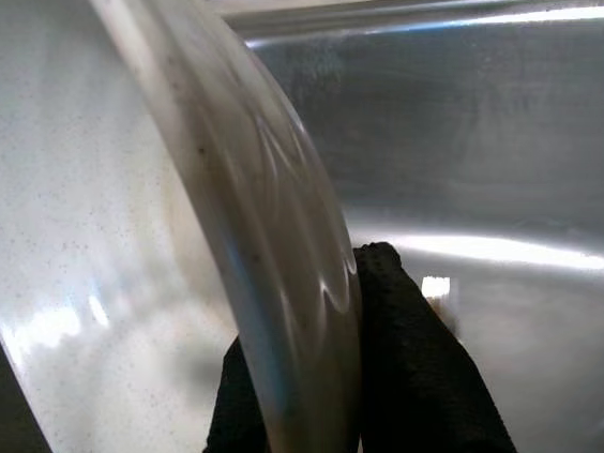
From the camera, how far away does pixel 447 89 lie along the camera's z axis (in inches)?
10.20

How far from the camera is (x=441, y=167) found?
0.292 metres

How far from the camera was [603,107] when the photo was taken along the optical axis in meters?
0.242

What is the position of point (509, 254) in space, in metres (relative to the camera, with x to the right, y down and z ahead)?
(0.153, 0.021, 0.316)

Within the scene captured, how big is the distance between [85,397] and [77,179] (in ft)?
0.264

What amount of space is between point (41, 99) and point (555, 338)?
316 millimetres

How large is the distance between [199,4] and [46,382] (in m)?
0.151

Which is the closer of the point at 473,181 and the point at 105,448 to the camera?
the point at 105,448

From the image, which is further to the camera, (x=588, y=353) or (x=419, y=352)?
(x=588, y=353)

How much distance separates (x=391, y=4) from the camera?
0.254 m

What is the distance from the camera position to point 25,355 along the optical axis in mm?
160

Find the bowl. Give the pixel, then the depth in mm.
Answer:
(124, 245), 161 mm

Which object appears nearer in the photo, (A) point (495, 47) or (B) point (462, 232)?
(A) point (495, 47)

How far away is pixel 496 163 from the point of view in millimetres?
280

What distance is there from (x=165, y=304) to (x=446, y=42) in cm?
20.8

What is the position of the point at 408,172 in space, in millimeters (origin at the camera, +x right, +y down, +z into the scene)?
(74, -38, 300)

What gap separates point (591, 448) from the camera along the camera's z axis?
24.1cm

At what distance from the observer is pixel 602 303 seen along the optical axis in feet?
0.954
